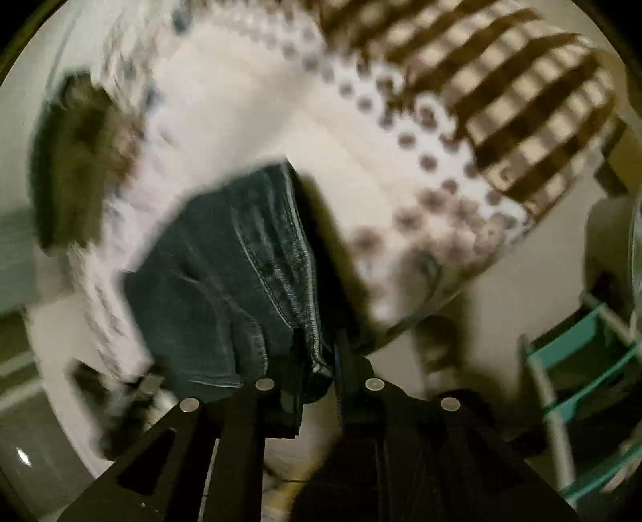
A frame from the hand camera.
Please tell me the depth of the spot at pixel (134, 153) as seen from the camera.
0.260m
What's the range from the camera to the jeans at (224, 281)?
0.192m
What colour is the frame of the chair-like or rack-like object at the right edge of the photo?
Green and off-white
Length of the straight line joining the jeans at (224, 281) and the spot at pixel (285, 219)?
0.079m
Estimate depth: the spot at pixel (466, 181).
0.127m
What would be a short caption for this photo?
A gripper reaching for denim on patterned fabric
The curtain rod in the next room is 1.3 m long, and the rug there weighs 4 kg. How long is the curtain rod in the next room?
1.3 m
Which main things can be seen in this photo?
Denim garment, patterned fabric, black gripper, green-framed object
